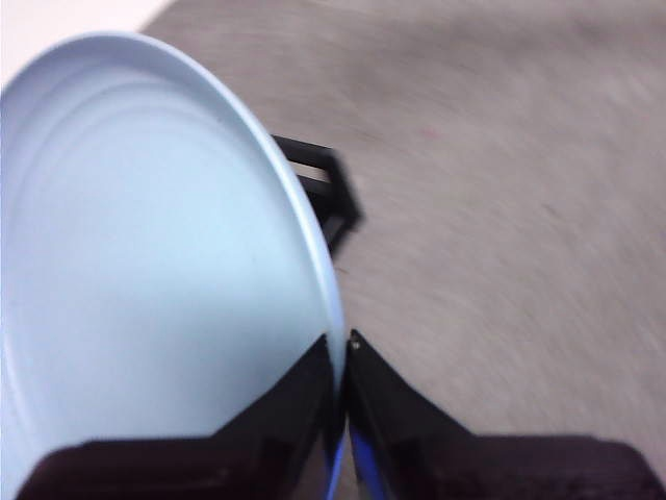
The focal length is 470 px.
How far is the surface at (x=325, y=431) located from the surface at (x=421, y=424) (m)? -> 0.028 m
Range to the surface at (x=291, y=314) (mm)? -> 144 mm
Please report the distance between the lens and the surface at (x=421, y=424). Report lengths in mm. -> 82 mm
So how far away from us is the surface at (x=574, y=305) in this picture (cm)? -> 31.3 cm
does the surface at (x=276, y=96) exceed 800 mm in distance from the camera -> no
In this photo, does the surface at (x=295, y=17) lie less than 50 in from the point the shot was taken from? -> yes
